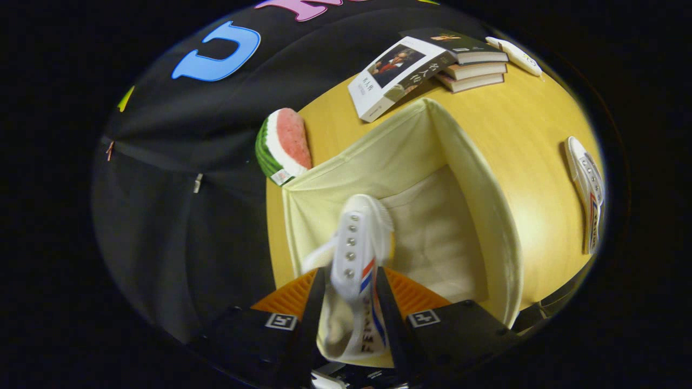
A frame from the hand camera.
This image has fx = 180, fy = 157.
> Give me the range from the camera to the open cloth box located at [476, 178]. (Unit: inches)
4.9
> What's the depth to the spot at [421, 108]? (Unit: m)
0.127
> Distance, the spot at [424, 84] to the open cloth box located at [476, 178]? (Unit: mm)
350
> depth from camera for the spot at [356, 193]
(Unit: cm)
25.1
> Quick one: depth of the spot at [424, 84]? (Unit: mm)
302
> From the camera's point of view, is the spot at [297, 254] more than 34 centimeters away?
No
